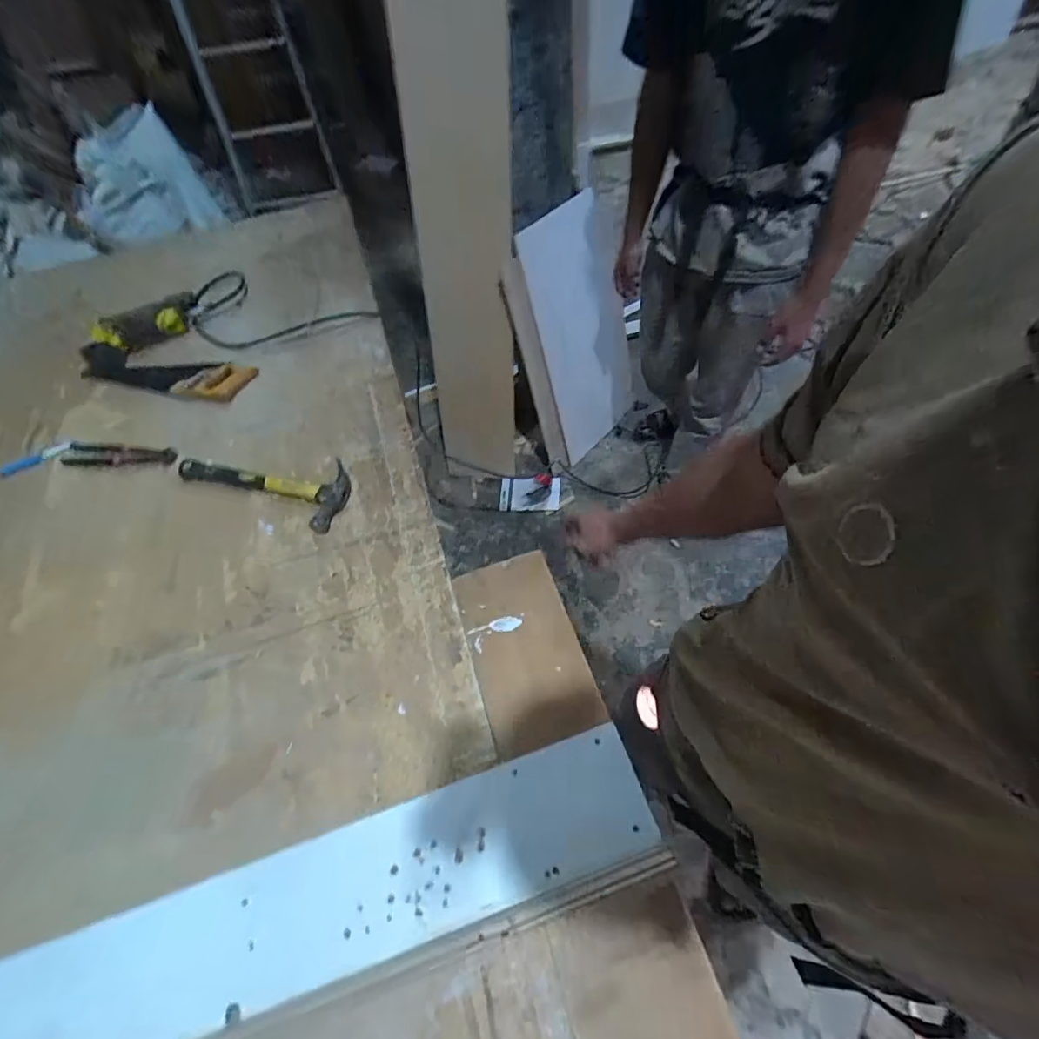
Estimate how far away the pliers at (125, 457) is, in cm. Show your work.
Opposite edges: (61, 454), (177, 459)
Actual size across the line of sight ≈ 21.4 cm
Size in pixels = √((177 − 61)² + (459 − 454)²) = 116 px
Focal length ≈ 490 px
Depth = focal length × actual size ÷ size in pixels = 490 × 21.4 ÷ 116 = 90.4 cm
